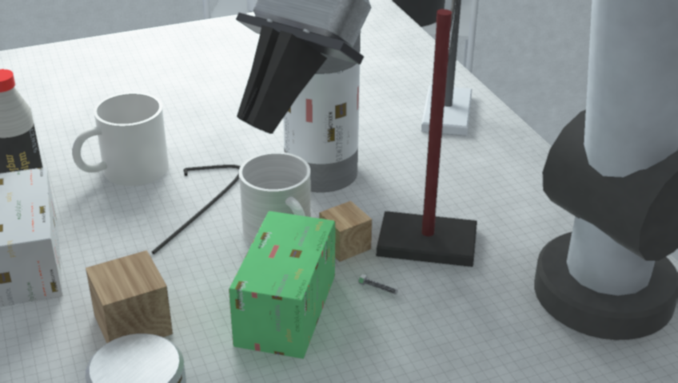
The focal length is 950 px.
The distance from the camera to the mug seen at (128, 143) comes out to 43 in.
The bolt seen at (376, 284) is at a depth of 38 in.
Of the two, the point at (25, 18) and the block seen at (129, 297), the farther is the point at (25, 18).
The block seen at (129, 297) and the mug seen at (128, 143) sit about 11 in from each other.
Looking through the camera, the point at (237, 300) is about 34 in away.
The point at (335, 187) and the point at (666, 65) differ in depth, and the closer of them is the point at (666, 65).
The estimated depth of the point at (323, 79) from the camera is 40 in.
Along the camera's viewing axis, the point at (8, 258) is 36 in out.
